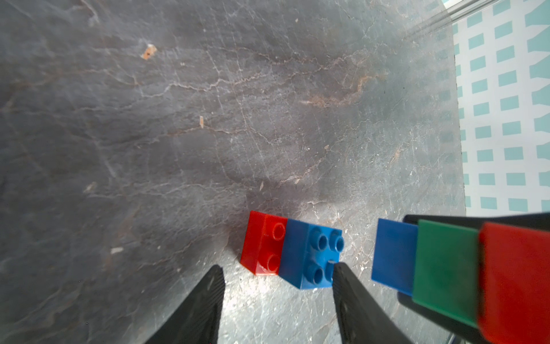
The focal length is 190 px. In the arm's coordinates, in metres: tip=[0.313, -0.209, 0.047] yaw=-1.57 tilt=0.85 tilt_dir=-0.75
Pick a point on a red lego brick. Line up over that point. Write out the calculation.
Red lego brick: pixel (263, 243)
Where the gripper would land: (258, 266)
Offset right in the image ≈ 0.003 m
Offset up in the image ≈ 0.011 m
Image right, in the arm's axes = (cos(yaw), sin(yaw)) = (cos(-1.57), sin(-1.57)) = (0.001, -1.000)
Image up, in the arm's axes = (-sin(yaw), cos(yaw)) = (1.000, 0.001)
Move = offset right × image right + offset up × image up = 0.003 × (0.001, -1.000) + 0.011 × (1.000, 0.001) = (0.011, -0.003) m
Target = tip + move = (0.313, -0.209) + (0.011, -0.003) = (0.324, -0.212) m
Distance to move = √(0.011² + (-0.003)²) = 0.011 m
Already lined up (within 0.02 m)? 0.011 < 0.02, so yes
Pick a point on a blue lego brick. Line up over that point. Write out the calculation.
Blue lego brick: pixel (310, 258)
Where the gripper would land: (258, 266)
Offset right in the image ≈ 0.020 m
Offset up in the image ≈ 0.005 m
Image right, in the arm's axes = (cos(yaw), sin(yaw)) = (cos(-1.57), sin(-1.57)) = (0.001, -1.000)
Image up, in the arm's axes = (-sin(yaw), cos(yaw)) = (1.000, 0.001)
Move = offset right × image right + offset up × image up = 0.020 × (0.001, -1.000) + 0.005 × (1.000, 0.001) = (0.005, -0.020) m
Target = tip + move = (0.313, -0.209) + (0.005, -0.020) = (0.318, -0.229) m
Distance to move = √(0.005² + (-0.020)²) = 0.021 m
Already lined up (within 0.02 m)? 0.021 ≥ 0.02, so no
